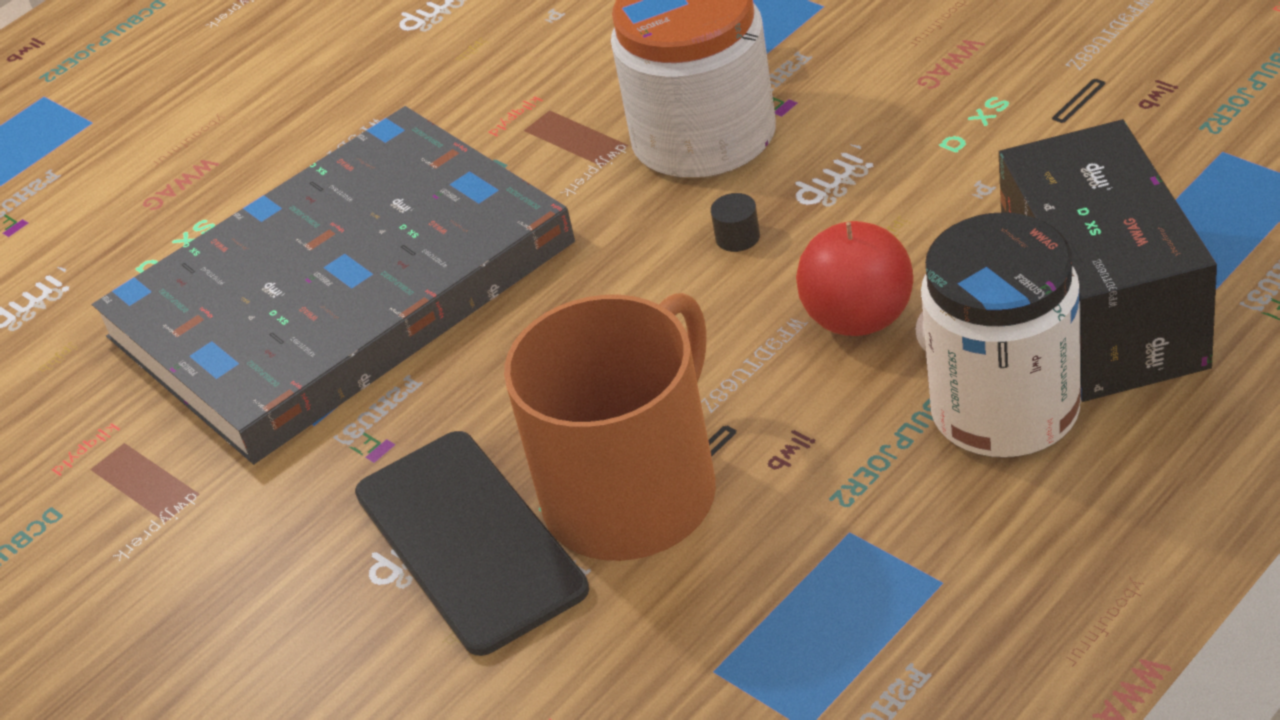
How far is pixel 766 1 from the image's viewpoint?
1.366 meters

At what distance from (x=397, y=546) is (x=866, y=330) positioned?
0.890 feet

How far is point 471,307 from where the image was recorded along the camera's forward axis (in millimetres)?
1186

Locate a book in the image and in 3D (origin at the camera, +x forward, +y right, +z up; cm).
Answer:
(332, 280), at (118.8, -17.5, 4.5)

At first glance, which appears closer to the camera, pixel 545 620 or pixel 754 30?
pixel 545 620

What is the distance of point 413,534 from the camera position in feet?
3.482

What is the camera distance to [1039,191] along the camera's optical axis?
42.41 inches

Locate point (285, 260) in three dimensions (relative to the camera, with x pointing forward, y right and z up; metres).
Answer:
(1.207, -0.205, 0.058)

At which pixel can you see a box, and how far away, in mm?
[1119,255], 1034 mm

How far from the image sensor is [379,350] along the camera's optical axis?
1.152m

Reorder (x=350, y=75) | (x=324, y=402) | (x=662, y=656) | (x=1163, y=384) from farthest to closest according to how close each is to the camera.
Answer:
(x=350, y=75) → (x=324, y=402) → (x=1163, y=384) → (x=662, y=656)

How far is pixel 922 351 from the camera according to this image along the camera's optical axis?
111.1 cm

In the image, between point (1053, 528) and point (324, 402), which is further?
point (324, 402)

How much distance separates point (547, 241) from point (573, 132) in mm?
118

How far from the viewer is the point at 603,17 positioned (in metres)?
1.382

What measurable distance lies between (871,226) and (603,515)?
223 mm

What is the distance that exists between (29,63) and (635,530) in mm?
667

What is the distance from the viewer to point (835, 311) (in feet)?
3.593

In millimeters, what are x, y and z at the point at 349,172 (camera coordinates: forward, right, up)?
(1259, -175, 113)
